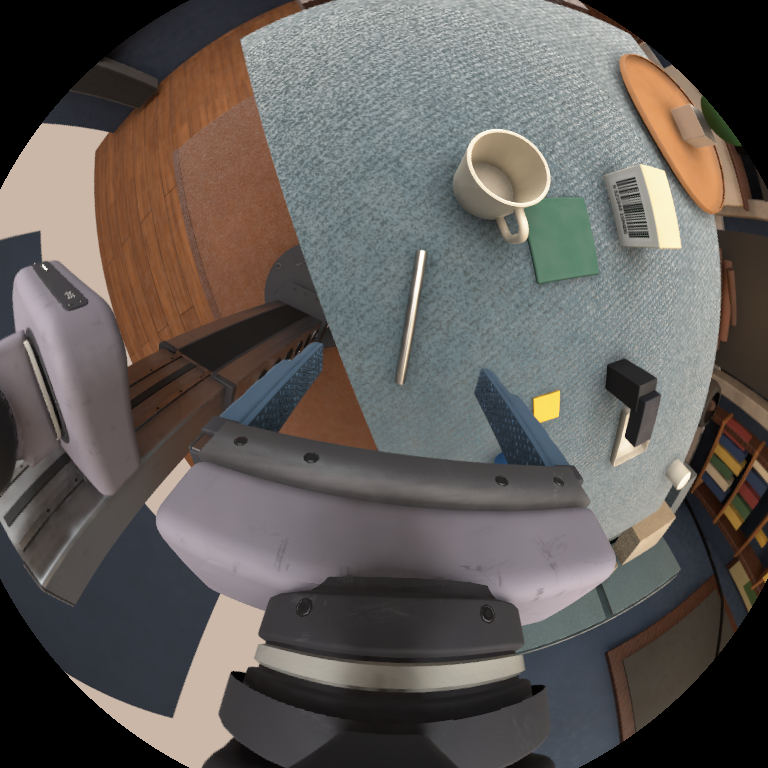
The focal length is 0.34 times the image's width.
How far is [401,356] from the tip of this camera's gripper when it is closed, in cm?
13.7

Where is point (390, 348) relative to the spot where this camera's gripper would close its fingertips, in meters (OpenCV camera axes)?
(-0.005, -0.036, 0.146)

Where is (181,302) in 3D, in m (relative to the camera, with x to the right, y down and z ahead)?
(-1.156, -0.465, 1.114)

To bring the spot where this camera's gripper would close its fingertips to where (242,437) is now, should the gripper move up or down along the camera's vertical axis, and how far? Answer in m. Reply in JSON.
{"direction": "down", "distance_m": 0.029}

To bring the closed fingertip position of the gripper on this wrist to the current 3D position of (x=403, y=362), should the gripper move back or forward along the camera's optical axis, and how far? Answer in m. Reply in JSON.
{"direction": "forward", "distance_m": 0.137}

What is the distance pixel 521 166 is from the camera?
0.632 feet

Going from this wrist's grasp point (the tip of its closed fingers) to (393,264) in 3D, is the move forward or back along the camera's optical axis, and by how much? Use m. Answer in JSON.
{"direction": "forward", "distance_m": 0.098}

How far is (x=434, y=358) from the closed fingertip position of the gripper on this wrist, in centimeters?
16.0

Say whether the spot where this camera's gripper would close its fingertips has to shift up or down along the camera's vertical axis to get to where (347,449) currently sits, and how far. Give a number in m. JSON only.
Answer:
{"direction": "down", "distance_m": 0.032}

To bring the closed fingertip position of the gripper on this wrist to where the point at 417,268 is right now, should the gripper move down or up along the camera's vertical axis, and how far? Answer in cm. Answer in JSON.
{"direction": "up", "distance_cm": 12.8}

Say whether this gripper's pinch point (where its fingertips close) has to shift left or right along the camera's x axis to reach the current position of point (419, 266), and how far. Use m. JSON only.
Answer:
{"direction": "right", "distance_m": 0.029}

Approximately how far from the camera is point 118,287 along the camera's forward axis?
1067mm

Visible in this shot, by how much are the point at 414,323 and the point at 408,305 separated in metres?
0.024

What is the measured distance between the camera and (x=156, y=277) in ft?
3.438

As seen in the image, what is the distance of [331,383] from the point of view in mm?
1237

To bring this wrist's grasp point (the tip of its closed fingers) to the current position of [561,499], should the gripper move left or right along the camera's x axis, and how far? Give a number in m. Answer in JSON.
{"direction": "right", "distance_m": 0.043}

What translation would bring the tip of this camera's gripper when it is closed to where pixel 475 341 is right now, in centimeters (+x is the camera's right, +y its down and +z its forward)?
(11.2, -4.6, 13.3)

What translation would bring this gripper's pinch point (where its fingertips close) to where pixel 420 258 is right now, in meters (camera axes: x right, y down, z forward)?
(0.030, -0.139, 0.079)

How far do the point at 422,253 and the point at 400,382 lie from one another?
6.82 inches
